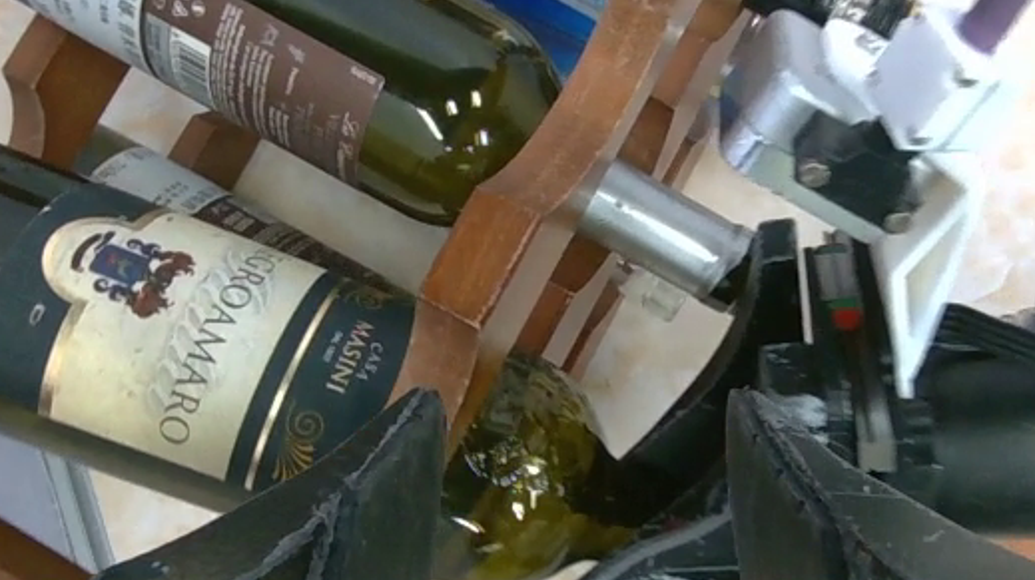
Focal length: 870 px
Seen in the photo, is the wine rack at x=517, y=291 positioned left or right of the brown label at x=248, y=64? Right.
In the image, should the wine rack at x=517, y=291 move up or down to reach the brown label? Up.
